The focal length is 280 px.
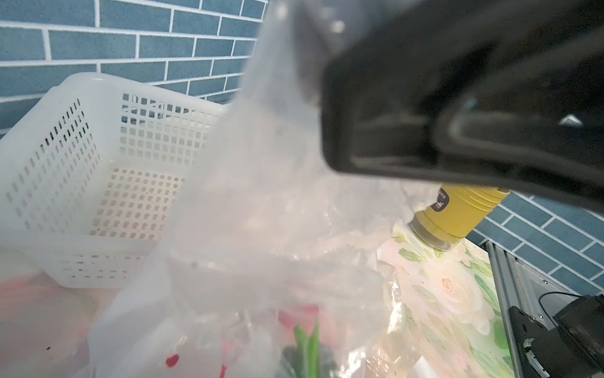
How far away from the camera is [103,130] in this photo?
36.1 cm

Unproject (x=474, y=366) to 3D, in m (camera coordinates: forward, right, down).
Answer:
(0.382, 0.244, 0.234)

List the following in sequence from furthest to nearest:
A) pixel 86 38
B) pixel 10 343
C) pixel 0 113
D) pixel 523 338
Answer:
pixel 523 338
pixel 86 38
pixel 0 113
pixel 10 343

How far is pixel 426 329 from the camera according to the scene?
0.396 metres

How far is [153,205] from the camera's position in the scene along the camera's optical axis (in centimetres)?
36.0

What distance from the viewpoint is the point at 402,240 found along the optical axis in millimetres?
527

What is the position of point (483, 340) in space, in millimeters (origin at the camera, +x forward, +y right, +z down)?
(425, 284, 222)

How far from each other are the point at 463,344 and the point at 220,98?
67.5 cm

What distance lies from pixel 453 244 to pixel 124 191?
1.869ft

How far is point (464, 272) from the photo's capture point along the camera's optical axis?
0.535 metres

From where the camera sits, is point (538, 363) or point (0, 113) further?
point (538, 363)

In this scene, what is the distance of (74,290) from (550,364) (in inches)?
24.38

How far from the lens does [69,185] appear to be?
299 mm

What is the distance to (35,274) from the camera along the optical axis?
259 mm

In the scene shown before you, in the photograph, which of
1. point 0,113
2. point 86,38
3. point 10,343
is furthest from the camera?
point 86,38

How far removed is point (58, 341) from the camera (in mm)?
230

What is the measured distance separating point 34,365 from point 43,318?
0.119 feet

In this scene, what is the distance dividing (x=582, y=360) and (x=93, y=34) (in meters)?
0.785

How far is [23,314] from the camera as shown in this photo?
0.234m

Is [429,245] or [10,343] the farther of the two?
[429,245]

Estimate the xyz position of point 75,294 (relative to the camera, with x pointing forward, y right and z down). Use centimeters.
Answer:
(25.9, -21.2, 9.2)

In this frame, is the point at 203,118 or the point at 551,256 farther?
the point at 551,256

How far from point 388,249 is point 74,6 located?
0.554 m
